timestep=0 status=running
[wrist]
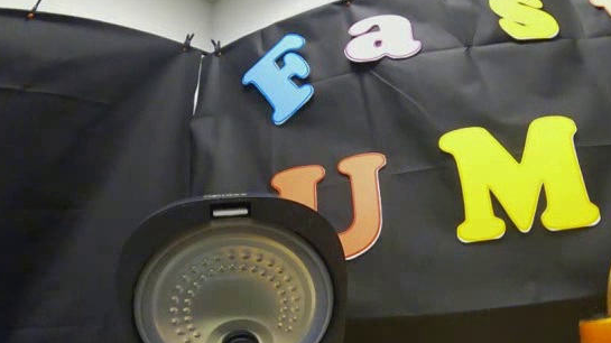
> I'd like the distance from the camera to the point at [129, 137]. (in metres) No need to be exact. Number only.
0.98
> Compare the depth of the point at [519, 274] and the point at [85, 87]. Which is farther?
point at [85, 87]
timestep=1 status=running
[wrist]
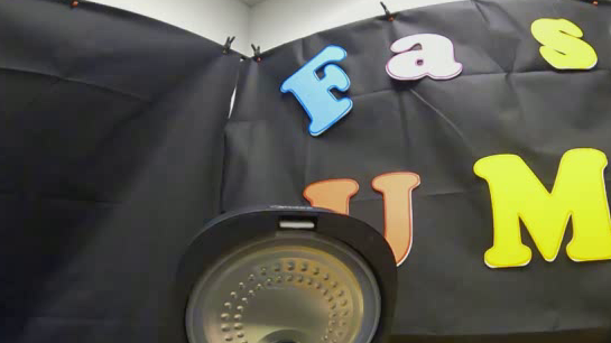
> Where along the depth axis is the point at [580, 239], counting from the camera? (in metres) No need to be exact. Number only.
0.59
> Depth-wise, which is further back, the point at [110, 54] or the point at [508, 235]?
point at [110, 54]
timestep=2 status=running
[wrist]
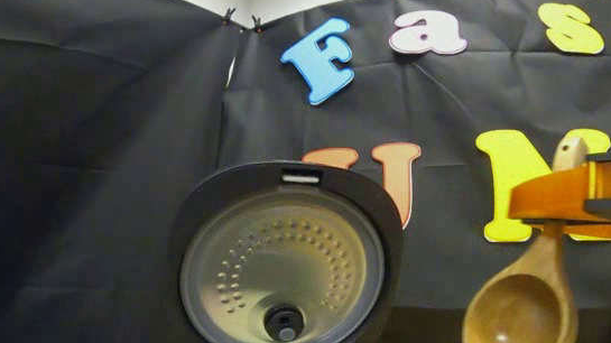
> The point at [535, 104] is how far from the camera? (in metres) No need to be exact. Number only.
0.72
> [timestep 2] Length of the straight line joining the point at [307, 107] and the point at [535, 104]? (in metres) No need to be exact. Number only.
0.61
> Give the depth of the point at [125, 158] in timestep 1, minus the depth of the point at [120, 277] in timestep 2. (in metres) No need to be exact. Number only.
0.12
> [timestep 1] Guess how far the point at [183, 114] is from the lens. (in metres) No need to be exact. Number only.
1.08
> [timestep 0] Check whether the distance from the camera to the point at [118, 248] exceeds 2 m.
No
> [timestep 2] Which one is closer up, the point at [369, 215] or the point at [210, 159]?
point at [369, 215]
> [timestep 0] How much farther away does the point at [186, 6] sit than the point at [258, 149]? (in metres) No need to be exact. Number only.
0.67
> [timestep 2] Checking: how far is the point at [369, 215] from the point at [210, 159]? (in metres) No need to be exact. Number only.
0.84
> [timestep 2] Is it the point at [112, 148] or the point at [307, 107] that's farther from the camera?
point at [307, 107]
